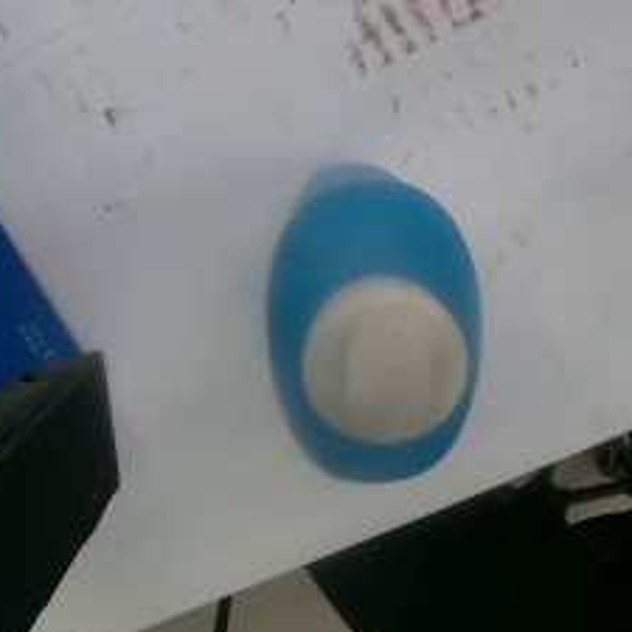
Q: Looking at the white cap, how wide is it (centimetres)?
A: 3.1 cm.
